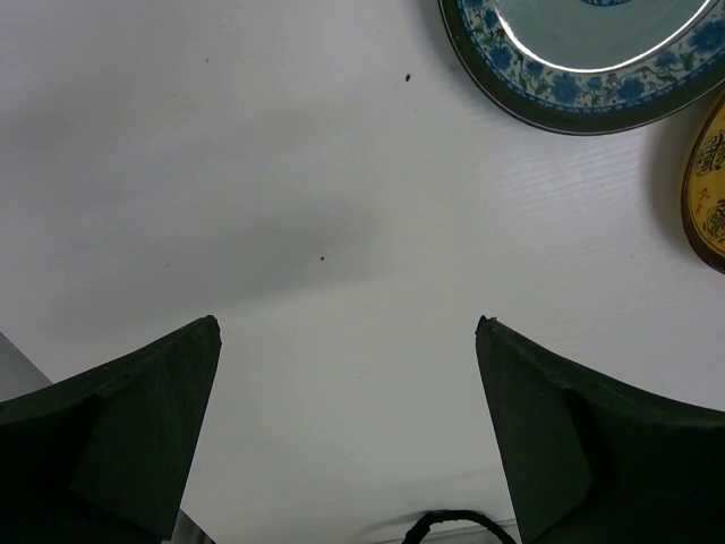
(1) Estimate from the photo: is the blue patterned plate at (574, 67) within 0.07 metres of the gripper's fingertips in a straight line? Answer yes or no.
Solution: no
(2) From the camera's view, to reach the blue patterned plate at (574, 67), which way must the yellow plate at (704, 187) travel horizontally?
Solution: left
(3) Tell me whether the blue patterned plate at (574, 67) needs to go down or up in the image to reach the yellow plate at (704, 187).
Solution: down
